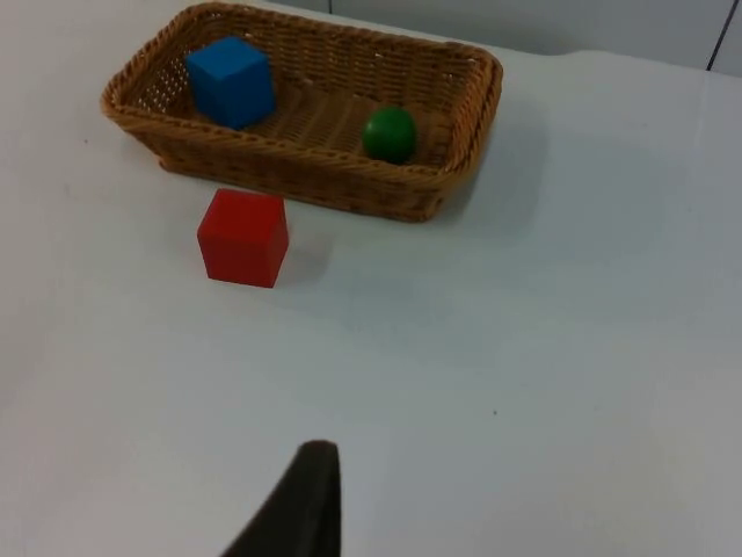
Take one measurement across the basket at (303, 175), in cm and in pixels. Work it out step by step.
True size ≈ 30.1 cm
Edge pixels: (114, 75), (486, 142)
Size in pixels = √((486 − 114)² + (142 − 75)²) = 378 px
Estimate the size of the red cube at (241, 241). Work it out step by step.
True size ≈ 6.5 cm
Edge pixels: (236, 282), (249, 192)
Size in pixels = √((249 − 236)² + (282 − 192)²) = 91 px
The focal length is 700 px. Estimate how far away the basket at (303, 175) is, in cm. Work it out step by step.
Depth = focal length × true size / size in pixels = 700 × 30.1 / 378 = 55.7 cm
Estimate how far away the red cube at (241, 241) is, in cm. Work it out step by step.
Depth = focal length × true size / size in pixels = 700 × 6.5 / 91 = 50.0 cm
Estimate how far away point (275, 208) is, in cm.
49.9
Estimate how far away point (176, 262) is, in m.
0.531
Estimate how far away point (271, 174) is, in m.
0.553
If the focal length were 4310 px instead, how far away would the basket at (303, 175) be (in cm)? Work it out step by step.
Depth = focal length × true size / size in pixels = 4310 × 30.1 / 378 = 343.2 cm
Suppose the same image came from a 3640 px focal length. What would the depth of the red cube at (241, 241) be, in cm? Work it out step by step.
Depth = focal length × true size / size in pixels = 3640 × 6.5 / 91 = 260.0 cm
